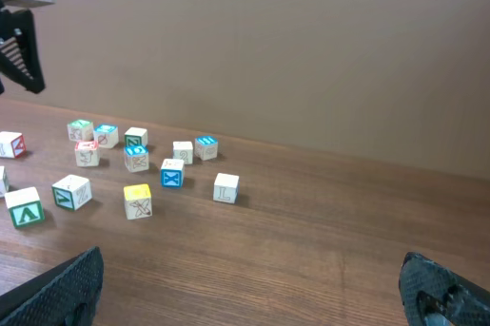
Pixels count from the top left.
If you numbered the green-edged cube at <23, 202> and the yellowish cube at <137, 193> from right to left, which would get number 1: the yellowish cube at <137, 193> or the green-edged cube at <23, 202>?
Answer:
the yellowish cube
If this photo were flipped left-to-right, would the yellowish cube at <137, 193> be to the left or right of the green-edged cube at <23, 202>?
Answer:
left
